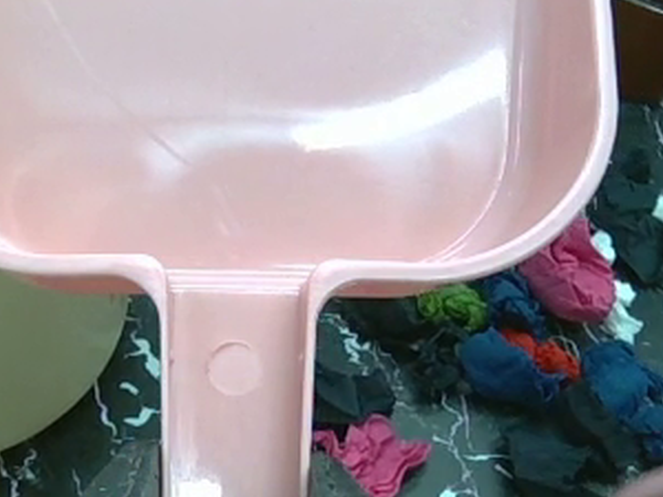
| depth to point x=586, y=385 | 47.3 cm. |
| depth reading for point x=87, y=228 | 18.0 cm. |
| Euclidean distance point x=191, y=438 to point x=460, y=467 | 34.1 cm. |
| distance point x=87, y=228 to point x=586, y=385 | 35.7 cm. |
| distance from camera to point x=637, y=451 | 46.3 cm. |
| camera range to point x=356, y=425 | 45.9 cm. |
